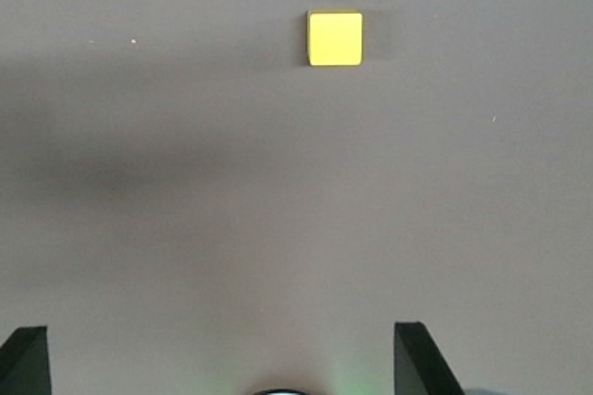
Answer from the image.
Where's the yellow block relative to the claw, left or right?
Right, judging by the image.
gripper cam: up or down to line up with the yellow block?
Shift up.
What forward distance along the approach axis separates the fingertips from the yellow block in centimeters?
That'd be 41.1 cm.
